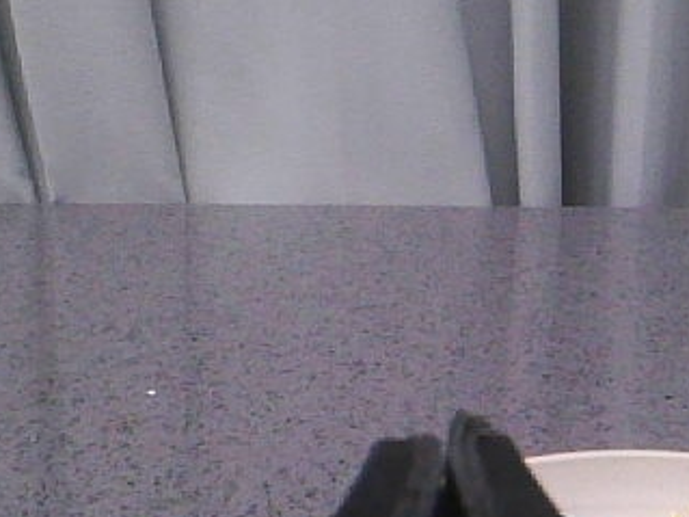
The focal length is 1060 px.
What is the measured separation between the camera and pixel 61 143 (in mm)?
676

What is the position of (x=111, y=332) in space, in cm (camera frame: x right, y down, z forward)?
(-10.3, 3.3, 48.4)

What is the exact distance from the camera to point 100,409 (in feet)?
1.337

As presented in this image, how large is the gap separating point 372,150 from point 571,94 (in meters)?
0.128

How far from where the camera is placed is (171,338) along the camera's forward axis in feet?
1.548

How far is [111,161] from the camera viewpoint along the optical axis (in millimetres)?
678

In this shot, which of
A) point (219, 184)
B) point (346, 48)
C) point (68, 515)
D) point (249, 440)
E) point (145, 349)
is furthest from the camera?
point (219, 184)

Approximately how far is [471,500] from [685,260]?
472 millimetres

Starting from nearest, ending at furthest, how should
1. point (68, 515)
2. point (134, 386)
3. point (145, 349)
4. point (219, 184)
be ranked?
point (68, 515)
point (134, 386)
point (145, 349)
point (219, 184)

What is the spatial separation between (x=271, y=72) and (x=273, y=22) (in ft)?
0.097

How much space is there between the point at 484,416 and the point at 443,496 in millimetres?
280

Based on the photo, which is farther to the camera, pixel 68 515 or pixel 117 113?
pixel 117 113

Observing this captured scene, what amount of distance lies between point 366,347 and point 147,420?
101mm

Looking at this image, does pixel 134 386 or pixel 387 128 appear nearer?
pixel 134 386

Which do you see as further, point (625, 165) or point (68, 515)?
point (625, 165)

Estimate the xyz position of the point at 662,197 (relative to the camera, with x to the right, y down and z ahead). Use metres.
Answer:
(0.202, -0.038, 0.659)

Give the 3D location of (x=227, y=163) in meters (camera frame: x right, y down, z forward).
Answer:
(-0.073, -0.060, 0.673)

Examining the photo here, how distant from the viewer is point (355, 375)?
42.6 centimetres

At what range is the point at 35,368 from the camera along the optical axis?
17.65 inches

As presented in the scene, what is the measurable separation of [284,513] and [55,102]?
409 millimetres

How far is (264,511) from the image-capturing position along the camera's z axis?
1.093 ft

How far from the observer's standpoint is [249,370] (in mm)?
435

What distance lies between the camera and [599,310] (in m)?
0.481
